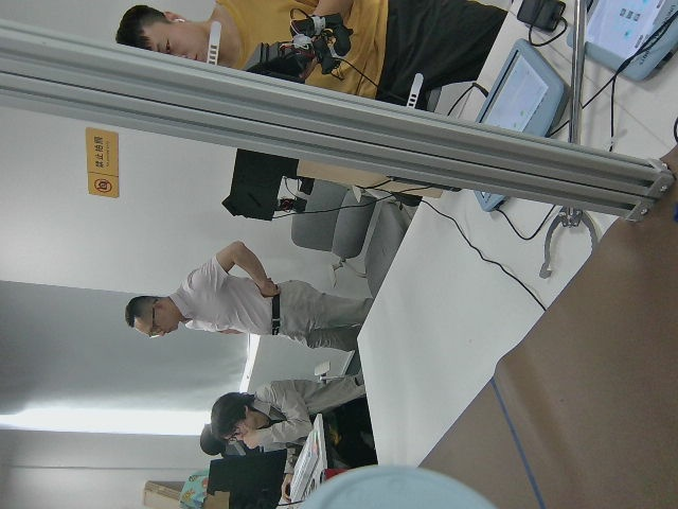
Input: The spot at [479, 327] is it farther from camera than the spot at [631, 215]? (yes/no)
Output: Yes
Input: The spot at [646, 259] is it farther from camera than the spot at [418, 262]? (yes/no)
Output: No
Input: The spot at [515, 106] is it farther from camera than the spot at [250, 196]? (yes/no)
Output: No
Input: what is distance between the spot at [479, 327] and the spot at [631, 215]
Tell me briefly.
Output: Straight line: 54 centimetres.
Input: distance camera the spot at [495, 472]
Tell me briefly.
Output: I'd estimate 78 centimetres.
